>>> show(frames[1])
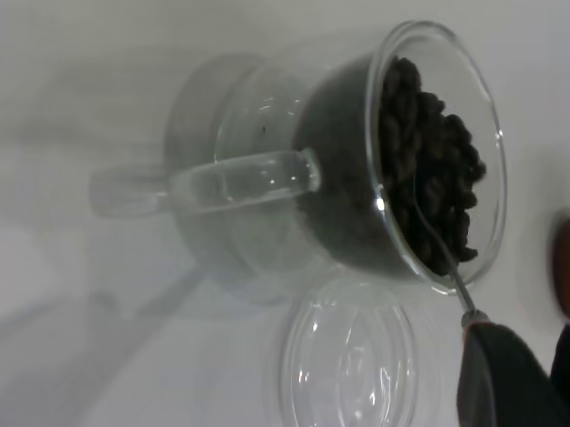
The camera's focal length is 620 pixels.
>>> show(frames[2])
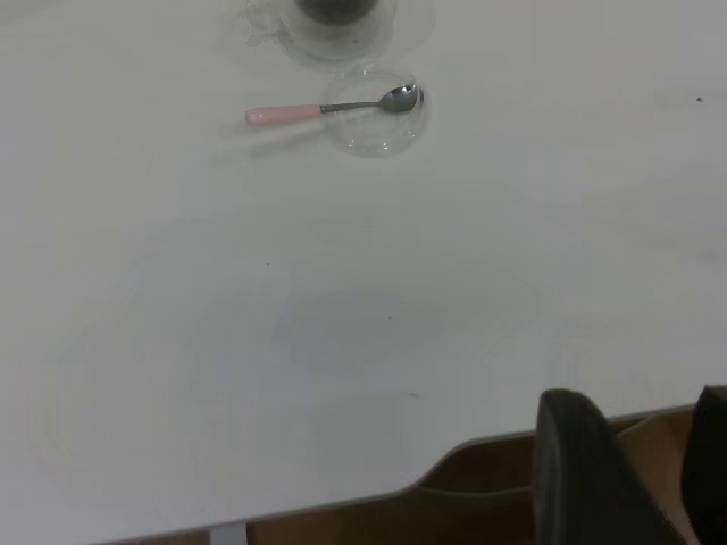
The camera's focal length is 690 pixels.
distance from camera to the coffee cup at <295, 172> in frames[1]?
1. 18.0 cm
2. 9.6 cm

1. 18.0 cm

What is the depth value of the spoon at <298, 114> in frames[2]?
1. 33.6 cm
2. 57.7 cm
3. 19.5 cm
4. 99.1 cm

2. 57.7 cm

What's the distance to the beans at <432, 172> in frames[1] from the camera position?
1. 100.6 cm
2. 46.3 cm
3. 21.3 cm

3. 21.3 cm

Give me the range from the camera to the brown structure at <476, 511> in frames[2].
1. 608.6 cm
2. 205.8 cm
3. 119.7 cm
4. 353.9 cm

3. 119.7 cm

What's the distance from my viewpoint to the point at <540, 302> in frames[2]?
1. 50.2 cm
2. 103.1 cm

1. 50.2 cm

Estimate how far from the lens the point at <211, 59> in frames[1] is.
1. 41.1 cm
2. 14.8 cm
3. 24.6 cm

3. 24.6 cm

